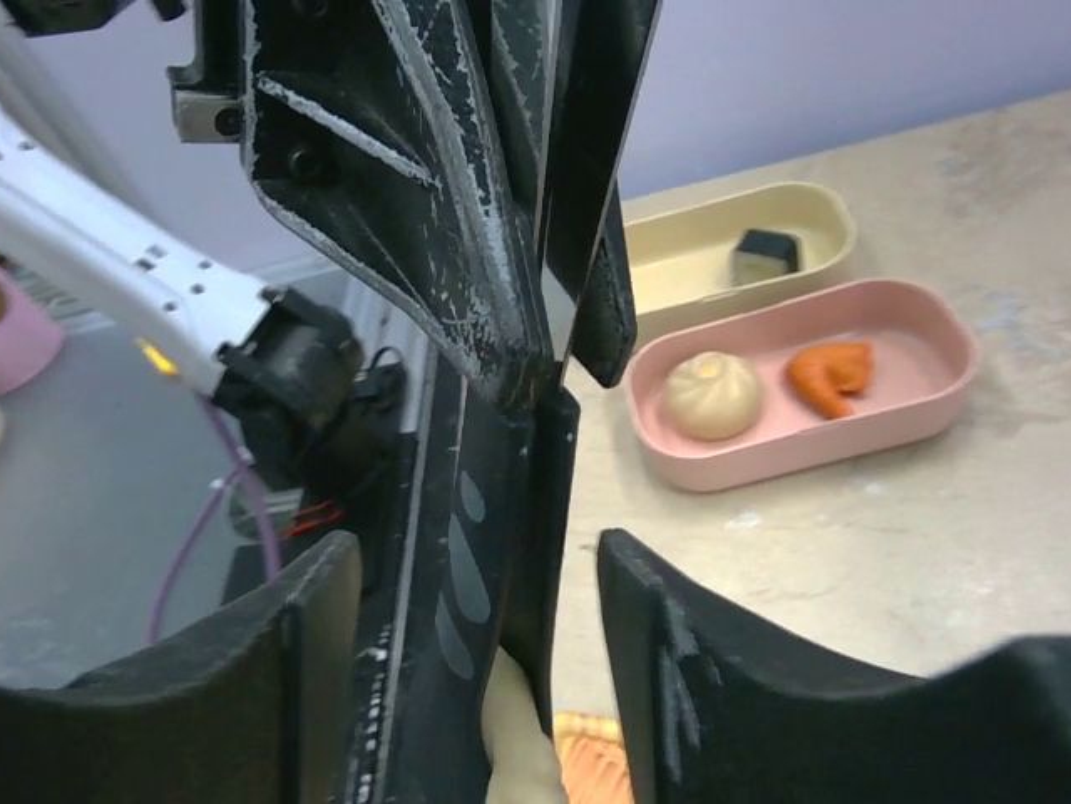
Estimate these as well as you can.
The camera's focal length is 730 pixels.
Sanity check: how long is the pink tub at x=891, y=314 really?
approx. 19.4 cm
How far does the camera sit from the pink tub at x=891, y=314?
approx. 45.1 cm
